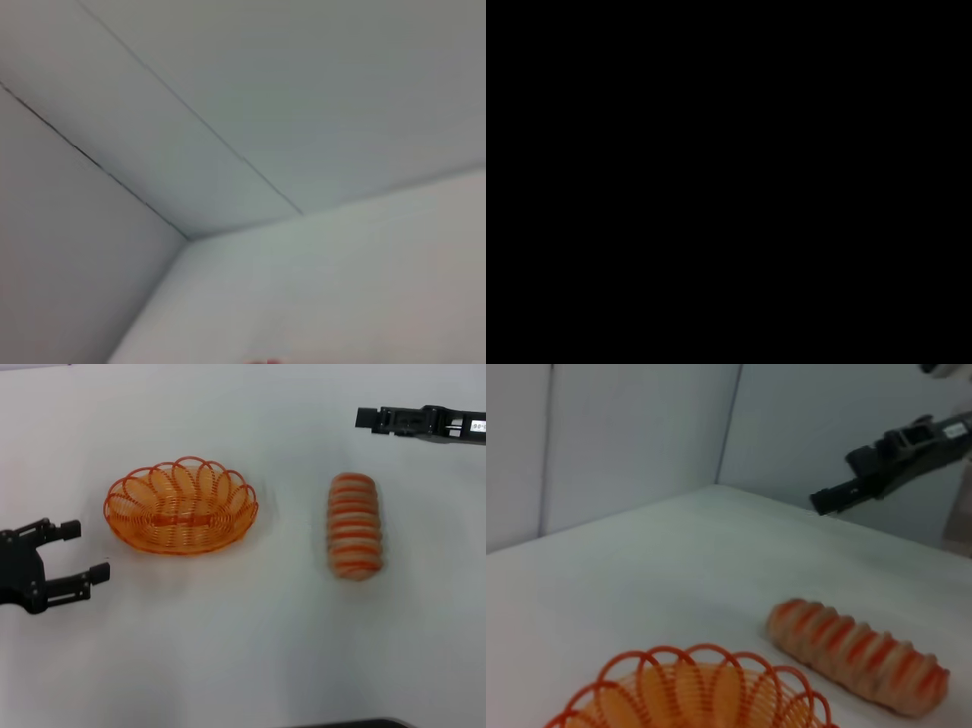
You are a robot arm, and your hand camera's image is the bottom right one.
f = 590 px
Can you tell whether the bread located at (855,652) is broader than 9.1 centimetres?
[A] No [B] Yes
[A]
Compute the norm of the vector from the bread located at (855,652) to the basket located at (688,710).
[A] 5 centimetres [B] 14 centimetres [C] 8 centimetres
[B]
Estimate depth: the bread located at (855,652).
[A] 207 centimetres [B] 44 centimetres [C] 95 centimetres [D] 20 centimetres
[B]
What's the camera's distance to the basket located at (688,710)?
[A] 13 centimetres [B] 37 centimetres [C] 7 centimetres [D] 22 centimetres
[B]
